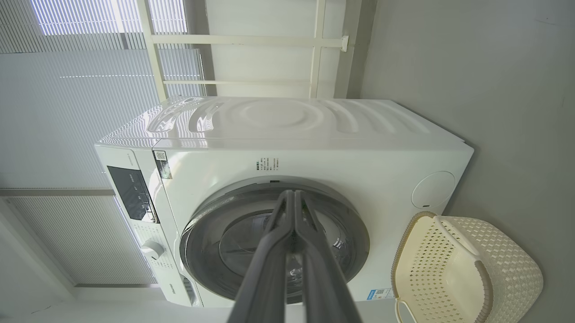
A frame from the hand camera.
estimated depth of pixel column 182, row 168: 43.4 cm
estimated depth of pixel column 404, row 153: 43.2 cm
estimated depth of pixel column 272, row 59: 106.4 cm
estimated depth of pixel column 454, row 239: 35.9 cm
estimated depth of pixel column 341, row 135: 47.7 cm
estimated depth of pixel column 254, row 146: 43.3 cm
